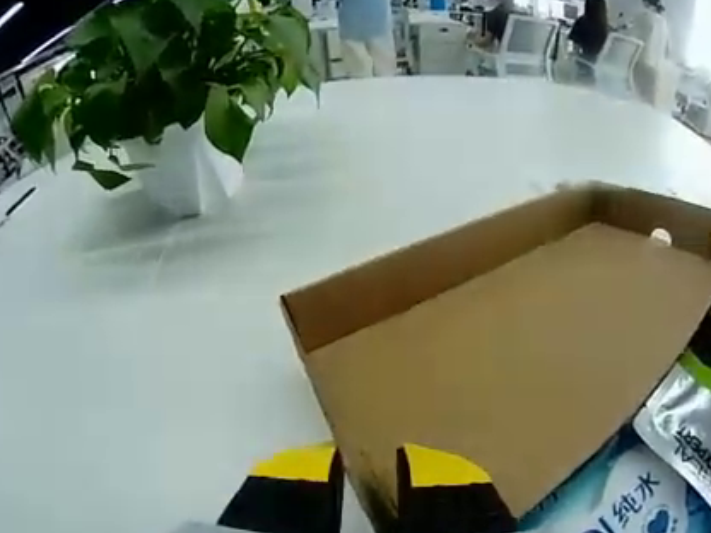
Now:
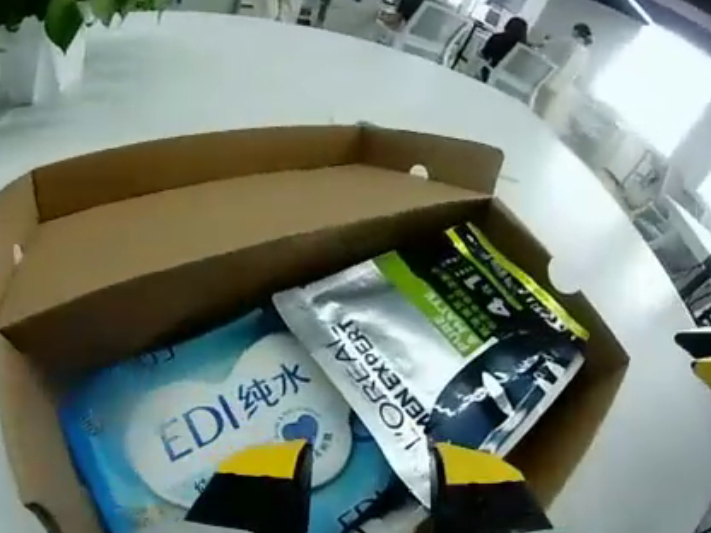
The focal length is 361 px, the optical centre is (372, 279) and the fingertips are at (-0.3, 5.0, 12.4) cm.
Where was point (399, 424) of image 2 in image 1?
out of view
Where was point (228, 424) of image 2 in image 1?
out of view
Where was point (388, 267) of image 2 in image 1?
[690, 366]
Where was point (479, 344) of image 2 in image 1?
out of view
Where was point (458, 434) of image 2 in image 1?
out of view
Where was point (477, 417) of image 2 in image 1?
out of view
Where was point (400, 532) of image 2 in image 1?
out of view
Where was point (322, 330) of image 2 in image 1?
[668, 440]
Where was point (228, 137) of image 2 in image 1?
[484, 226]
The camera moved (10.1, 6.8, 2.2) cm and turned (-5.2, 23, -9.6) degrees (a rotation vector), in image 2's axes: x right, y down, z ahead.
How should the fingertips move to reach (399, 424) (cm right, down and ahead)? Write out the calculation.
Same point in image 1: out of view, so can't triangulate
Estimated depth ≈ 13.9 cm
Right of the camera ≈ 1.1 cm
Down from the camera ≈ 6.0 cm
Offset = (right, down, depth) - fingertips = (1.1, 6.0, 13.9) - (-0.3, 5.0, 12.4) = (1.4, 1.0, 1.5) cm
If I closed now, would that point be between the fingertips? maybe
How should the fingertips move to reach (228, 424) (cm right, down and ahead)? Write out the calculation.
Same point in image 1: out of view, so can't triangulate
Estimated depth ≈ 13.6 cm
Right of the camera ≈ -6.1 cm
Down from the camera ≈ 6.2 cm
Offset = (right, down, depth) - fingertips = (-6.1, 6.2, 13.6) - (-0.3, 5.0, 12.4) = (-5.8, 1.2, 1.2) cm
If I closed now, would that point be between the fingertips? no
